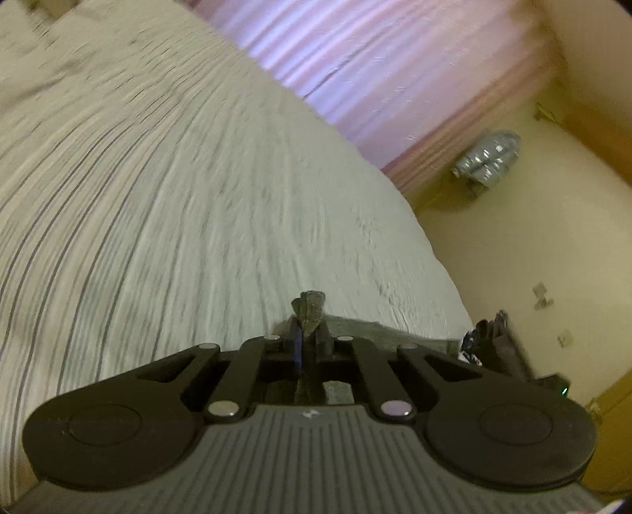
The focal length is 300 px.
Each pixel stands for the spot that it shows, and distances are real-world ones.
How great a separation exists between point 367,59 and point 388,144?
629 millimetres

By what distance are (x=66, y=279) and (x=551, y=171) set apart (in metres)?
2.675

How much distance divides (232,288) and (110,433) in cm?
17.6

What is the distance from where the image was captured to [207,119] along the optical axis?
15.18 inches

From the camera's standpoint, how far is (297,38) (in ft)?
4.428

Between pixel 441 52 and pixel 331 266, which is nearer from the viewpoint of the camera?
pixel 331 266

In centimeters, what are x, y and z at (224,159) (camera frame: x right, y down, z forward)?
(-11.4, -12.3, 36.0)

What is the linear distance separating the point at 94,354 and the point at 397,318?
0.468m

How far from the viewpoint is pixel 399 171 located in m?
2.037

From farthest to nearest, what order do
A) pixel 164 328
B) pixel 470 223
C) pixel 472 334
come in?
pixel 470 223 > pixel 472 334 > pixel 164 328

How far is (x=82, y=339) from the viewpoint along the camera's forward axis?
0.108 meters

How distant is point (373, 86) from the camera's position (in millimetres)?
1606

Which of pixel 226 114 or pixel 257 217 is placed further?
pixel 226 114

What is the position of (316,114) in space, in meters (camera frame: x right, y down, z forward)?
(0.019, -0.618, 1.210)

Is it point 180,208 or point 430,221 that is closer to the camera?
point 180,208

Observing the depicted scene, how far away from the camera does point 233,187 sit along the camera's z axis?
339 mm

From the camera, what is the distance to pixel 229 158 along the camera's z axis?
373mm

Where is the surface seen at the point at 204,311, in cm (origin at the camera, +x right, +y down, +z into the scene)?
(-7.0, 3.8, 18.1)

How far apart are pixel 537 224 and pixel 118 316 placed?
2.426m

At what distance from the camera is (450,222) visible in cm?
236.3

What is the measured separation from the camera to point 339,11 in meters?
1.248

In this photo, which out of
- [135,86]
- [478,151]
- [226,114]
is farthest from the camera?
[478,151]

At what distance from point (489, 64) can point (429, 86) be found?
56.0 cm
